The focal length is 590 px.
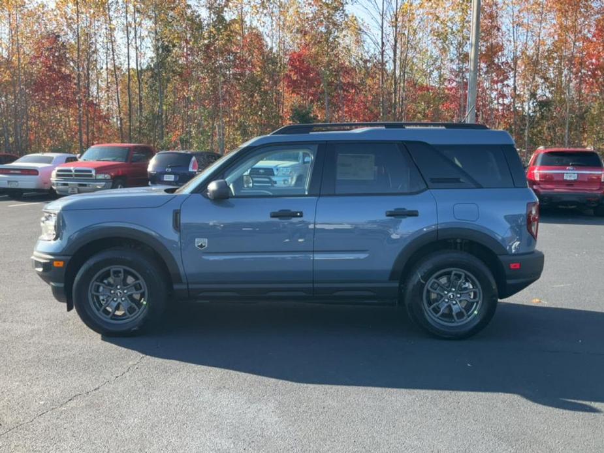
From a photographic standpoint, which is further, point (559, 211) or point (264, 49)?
point (264, 49)

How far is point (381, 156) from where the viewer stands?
18.1 ft

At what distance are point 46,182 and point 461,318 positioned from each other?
1610cm

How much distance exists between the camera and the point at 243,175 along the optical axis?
18.0ft

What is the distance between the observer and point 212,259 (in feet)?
17.5

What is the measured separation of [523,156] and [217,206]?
104 feet

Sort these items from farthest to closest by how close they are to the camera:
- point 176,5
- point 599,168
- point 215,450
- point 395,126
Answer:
point 176,5 → point 599,168 → point 395,126 → point 215,450

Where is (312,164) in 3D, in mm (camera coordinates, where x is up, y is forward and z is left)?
(571, 5500, -97)

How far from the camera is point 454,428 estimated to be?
3703mm

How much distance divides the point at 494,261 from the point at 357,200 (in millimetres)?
1421

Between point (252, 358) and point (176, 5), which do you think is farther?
point (176, 5)

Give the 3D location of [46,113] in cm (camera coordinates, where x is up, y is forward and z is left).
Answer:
(752, 3966, 1708)

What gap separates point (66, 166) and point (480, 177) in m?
14.1

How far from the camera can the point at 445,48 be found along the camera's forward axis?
31125 millimetres

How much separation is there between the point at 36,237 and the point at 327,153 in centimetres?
777

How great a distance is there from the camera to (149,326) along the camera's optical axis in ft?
17.9

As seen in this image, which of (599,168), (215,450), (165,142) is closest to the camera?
(215,450)

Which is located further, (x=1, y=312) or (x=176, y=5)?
(x=176, y=5)

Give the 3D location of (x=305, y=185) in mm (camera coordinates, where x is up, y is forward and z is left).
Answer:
(374, 5445, -36)

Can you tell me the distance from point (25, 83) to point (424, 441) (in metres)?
35.4

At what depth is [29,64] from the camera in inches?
1296

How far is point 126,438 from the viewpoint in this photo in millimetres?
3549

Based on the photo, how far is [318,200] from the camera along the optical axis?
17.6 ft
